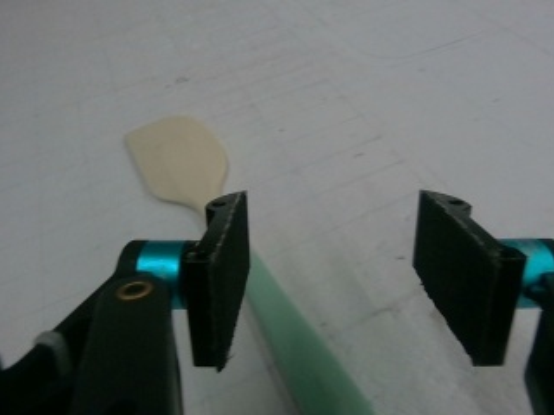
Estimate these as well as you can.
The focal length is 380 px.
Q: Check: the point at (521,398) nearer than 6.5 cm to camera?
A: no
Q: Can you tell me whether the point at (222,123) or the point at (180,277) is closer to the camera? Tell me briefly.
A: Looks like the point at (180,277).
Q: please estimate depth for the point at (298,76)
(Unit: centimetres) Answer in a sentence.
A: That's 22.8 cm.
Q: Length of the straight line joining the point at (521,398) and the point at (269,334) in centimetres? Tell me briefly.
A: roughly 8.1 cm
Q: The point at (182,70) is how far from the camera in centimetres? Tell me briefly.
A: 24.5 cm or so.
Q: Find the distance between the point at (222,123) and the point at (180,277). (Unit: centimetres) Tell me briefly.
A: Best guess: 14.7 cm.
